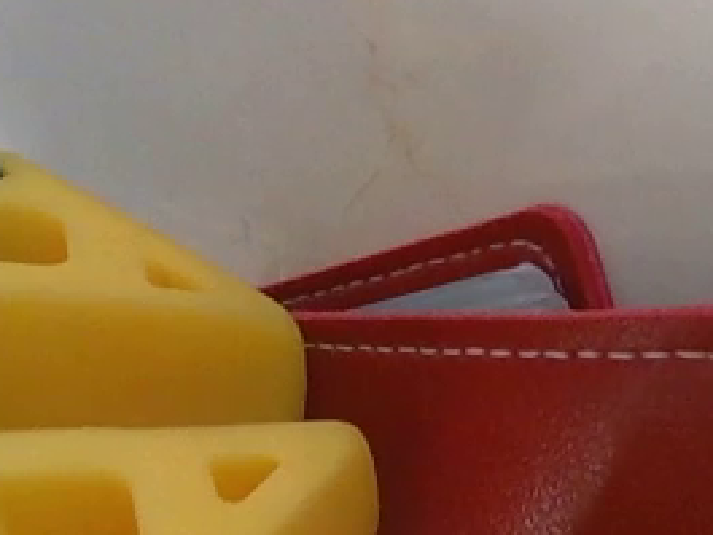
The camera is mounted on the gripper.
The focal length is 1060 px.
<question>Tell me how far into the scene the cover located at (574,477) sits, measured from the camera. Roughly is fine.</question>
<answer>0.09 metres</answer>
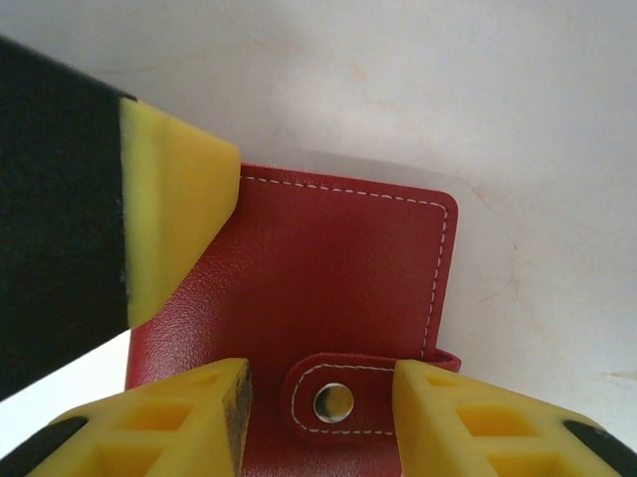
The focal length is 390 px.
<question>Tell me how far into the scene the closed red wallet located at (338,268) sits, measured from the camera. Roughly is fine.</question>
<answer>0.09 metres</answer>
